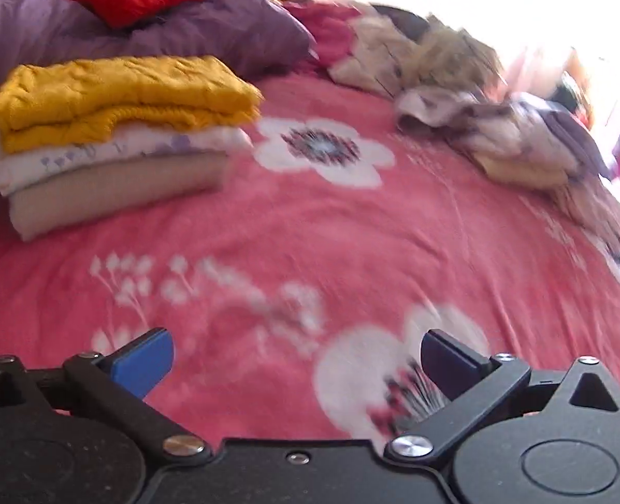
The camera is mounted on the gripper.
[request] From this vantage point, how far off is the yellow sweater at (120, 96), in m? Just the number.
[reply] 0.317
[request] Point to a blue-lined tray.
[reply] Not in this picture
